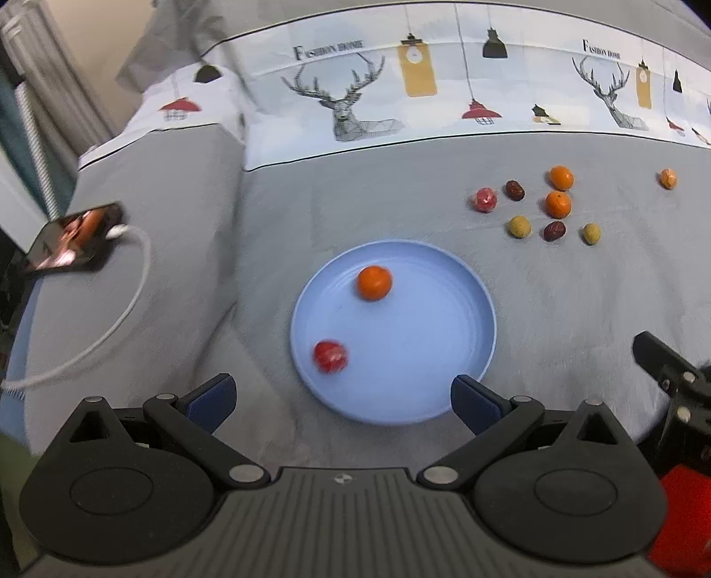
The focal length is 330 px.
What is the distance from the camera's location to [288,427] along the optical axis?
0.28 metres

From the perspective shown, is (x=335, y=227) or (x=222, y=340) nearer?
(x=222, y=340)

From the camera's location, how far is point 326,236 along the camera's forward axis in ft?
1.36

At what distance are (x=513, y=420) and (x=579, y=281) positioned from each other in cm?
33.2

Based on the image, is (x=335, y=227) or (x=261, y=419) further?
(x=335, y=227)

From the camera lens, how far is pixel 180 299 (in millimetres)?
268

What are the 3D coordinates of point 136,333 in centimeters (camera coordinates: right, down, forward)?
(-17.0, 3.0, 22.7)

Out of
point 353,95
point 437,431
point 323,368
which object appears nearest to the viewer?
point 437,431

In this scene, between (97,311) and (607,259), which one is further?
(607,259)

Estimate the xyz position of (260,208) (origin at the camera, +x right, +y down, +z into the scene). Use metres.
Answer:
(-0.127, -0.129, 0.461)

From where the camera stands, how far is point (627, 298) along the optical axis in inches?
11.38

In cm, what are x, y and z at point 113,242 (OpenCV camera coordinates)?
(-22.1, -5.2, 25.5)

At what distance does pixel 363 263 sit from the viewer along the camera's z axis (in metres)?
0.37

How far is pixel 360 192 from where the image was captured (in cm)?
44.9

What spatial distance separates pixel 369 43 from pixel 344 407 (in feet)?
1.96

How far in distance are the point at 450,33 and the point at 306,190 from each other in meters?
0.42

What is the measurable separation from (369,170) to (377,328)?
0.26 metres

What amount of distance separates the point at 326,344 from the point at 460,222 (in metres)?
0.23

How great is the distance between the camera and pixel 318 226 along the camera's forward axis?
1.398 ft

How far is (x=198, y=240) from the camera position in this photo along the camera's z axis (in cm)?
30.6

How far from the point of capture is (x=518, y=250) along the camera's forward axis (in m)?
0.36

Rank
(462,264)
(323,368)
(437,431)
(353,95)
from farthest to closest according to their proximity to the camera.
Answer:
(353,95)
(462,264)
(323,368)
(437,431)

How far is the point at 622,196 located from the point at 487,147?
24.2 cm
